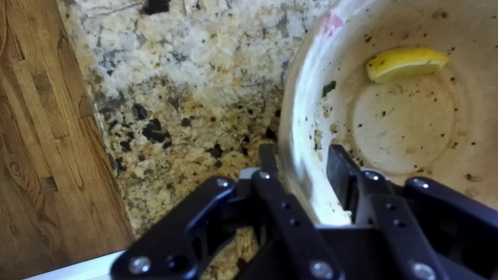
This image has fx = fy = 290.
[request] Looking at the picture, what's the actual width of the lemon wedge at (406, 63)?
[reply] about 2.2 centimeters
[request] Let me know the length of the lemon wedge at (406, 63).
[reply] about 5.6 centimeters
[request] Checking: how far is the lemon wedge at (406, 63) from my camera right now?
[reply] about 20.2 centimeters
